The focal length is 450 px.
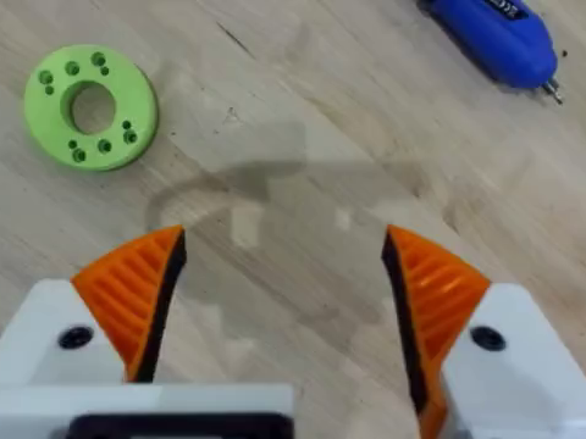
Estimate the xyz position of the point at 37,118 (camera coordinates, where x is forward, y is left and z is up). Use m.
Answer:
(0.308, 0.183, 0.072)

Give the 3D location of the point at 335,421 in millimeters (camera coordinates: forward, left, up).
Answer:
(387, -36, -173)

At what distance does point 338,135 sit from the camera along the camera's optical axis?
0.36 metres

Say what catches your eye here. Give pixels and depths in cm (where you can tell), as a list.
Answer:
- green ring (93, 109)
- screwdriver (491, 37): 33.2 cm

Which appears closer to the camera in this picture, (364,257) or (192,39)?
(192,39)

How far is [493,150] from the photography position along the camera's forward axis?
1.248 feet

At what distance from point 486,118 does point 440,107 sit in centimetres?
4.1

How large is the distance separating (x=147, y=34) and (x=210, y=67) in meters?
0.05

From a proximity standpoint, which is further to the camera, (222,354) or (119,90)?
(222,354)

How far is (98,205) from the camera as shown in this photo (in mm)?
338

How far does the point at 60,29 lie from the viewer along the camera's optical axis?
0.32 m

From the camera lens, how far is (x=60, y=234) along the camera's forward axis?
33.6 centimetres

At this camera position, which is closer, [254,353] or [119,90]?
[119,90]

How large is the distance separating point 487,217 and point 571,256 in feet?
0.28

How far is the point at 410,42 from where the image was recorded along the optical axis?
0.36 m

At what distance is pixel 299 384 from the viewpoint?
379mm

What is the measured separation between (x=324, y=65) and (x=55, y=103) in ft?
0.66

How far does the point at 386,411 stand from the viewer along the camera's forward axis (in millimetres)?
393
